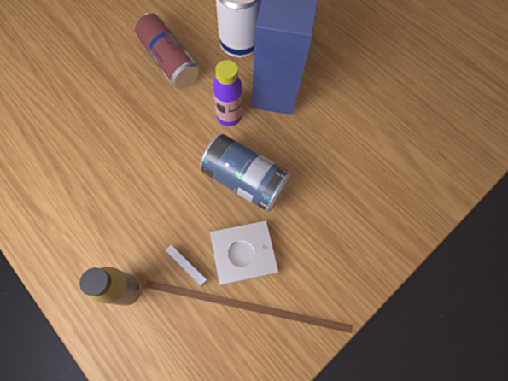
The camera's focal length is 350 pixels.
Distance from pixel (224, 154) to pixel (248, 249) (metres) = 0.139
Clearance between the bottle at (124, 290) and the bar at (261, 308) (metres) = 0.005
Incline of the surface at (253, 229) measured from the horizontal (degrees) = 0
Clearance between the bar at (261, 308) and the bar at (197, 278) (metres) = 0.007
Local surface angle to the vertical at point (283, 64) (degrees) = 0
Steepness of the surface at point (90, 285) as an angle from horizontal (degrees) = 0
